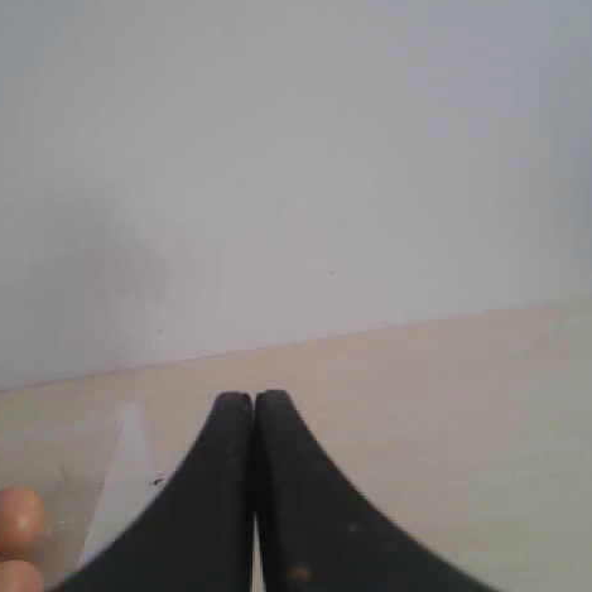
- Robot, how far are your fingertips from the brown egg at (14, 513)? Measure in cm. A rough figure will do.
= 39
